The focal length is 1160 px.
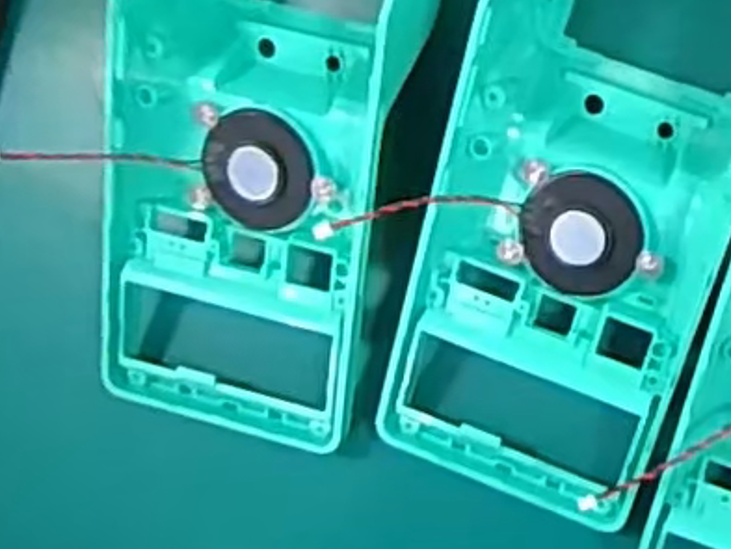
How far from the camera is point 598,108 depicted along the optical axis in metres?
0.33

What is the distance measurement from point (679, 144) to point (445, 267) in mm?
75

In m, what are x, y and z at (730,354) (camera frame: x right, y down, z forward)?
(0.096, 0.021, 0.296)

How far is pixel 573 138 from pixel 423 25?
5.3cm

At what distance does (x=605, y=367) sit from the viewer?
0.32 m

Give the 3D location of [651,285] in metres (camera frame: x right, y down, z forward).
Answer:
(0.081, 0.003, 0.322)

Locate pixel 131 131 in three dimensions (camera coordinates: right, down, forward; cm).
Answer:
(-6.6, -4.1, 35.7)

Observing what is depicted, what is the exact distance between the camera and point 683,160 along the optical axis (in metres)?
0.32

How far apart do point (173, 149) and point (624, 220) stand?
0.14 m

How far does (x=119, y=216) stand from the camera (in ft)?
1.19

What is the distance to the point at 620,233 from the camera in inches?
12.37

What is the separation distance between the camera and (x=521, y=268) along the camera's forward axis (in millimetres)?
333

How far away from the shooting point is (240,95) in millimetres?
355

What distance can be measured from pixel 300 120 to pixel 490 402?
10.1cm

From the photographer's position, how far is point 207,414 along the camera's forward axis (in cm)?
37.5

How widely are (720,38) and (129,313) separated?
0.20m

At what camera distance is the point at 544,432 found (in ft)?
1.14
